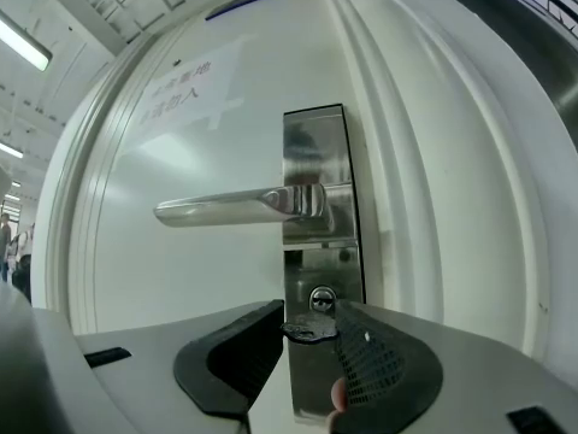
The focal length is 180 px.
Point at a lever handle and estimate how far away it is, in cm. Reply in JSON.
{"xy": [282, 204], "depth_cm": 10.1}
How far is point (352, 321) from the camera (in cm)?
8.3
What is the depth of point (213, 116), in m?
0.232
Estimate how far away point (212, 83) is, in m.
0.259
